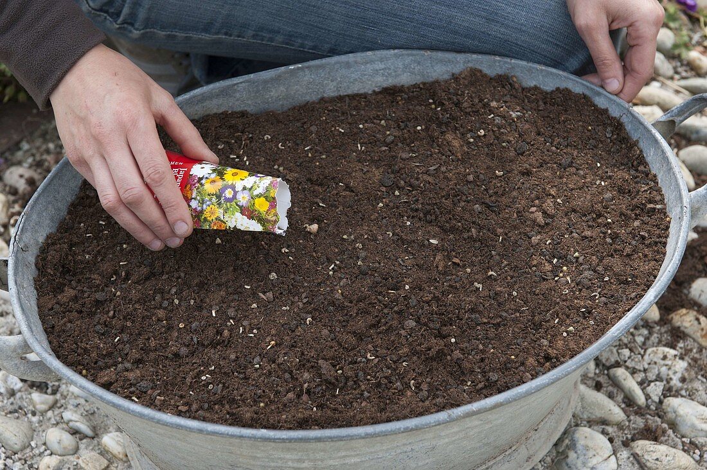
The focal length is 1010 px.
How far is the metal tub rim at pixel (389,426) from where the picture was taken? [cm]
80.4 centimetres.
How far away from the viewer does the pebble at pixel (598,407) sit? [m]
1.120 metres.
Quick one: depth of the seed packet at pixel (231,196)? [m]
0.958 metres.
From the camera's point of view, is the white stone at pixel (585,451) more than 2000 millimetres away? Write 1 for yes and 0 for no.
0
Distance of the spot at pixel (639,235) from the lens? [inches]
38.9 inches.
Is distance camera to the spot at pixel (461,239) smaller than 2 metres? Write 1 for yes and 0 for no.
1
